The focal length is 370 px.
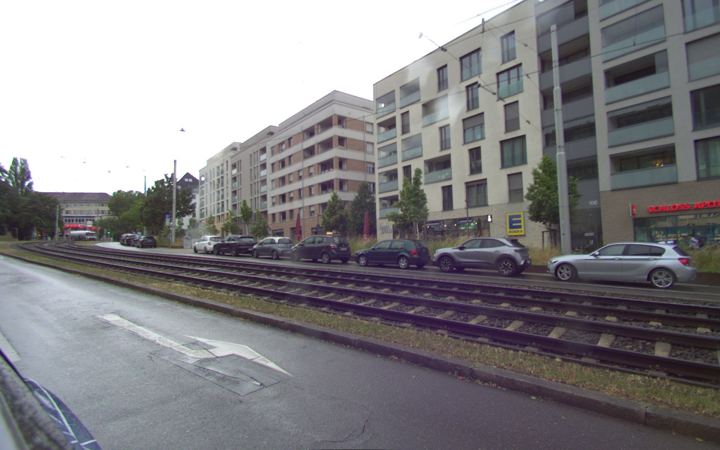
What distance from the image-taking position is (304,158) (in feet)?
188

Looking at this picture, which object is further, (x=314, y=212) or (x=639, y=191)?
(x=314, y=212)

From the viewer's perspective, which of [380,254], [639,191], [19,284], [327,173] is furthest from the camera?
[327,173]

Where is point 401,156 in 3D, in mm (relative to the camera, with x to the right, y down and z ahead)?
(5042, -7022, 40541)

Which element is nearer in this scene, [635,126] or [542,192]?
[542,192]

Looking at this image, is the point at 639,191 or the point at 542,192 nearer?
the point at 542,192

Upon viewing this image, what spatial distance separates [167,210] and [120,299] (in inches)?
1716

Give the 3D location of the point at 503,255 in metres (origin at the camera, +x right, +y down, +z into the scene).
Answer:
(5.97, 1.25, 14.99)

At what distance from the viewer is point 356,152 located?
52856mm

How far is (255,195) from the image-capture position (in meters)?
71.0

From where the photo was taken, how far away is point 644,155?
25.3 metres

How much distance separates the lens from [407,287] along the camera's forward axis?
10.1m

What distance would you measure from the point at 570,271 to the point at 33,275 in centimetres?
1949

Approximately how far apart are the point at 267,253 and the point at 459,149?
65.8 feet

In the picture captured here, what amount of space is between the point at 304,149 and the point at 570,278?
4798cm

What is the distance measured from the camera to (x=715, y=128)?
20995 millimetres

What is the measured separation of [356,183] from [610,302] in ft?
148

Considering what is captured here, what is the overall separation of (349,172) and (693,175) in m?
36.6

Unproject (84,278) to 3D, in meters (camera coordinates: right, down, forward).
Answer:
(-9.15, 1.79, 12.68)

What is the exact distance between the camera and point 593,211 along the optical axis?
1156 inches

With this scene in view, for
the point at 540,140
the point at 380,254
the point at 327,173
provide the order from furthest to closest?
the point at 327,173 → the point at 540,140 → the point at 380,254

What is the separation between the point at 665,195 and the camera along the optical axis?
22.6 m

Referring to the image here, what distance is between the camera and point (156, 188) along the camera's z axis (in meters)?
48.1
